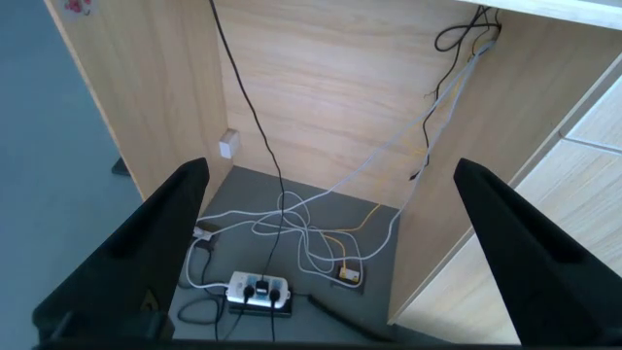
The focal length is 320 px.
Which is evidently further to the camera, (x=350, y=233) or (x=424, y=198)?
(x=350, y=233)

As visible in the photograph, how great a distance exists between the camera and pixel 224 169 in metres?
1.28

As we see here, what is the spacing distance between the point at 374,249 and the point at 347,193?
25.4 cm

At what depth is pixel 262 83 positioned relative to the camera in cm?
101.1

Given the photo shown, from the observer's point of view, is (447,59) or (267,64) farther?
(267,64)

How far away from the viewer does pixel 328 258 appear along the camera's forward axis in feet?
3.77

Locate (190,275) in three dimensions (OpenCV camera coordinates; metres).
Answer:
(-0.406, 0.306, 1.075)

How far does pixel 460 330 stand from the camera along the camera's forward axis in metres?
0.93

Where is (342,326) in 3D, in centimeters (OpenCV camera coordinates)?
(9.5, 44.8, 101.6)

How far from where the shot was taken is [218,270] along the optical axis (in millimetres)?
1094

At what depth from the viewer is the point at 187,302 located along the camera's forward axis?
1022 millimetres

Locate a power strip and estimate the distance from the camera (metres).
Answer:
[259, 291], 0.971 metres

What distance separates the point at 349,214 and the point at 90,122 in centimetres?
130.3

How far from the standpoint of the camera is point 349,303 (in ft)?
3.48

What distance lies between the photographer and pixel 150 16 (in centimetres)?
65.4

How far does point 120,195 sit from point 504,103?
1.35 metres

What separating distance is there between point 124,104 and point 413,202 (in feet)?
2.95
